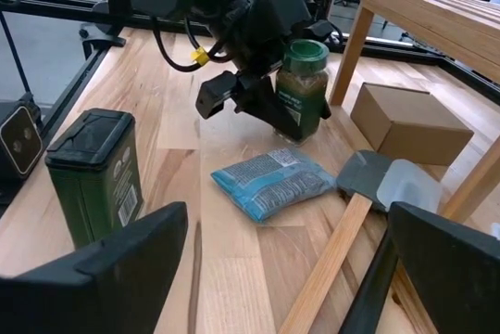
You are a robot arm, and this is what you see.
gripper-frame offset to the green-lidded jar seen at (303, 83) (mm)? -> right 27 mm, up 29 mm and forward 199 mm
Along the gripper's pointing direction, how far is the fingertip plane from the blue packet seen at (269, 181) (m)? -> about 0.144 m
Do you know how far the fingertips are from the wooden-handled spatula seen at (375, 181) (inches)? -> about 7.9 in
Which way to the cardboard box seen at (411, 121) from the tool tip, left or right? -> right
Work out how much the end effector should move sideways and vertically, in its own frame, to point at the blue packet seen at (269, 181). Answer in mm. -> left 5 mm and down 47 mm
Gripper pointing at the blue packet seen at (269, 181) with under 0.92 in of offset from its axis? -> no
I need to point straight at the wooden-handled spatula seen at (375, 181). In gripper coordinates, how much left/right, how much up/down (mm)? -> right 96 mm and down 57 mm
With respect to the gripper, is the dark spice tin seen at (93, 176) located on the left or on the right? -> left
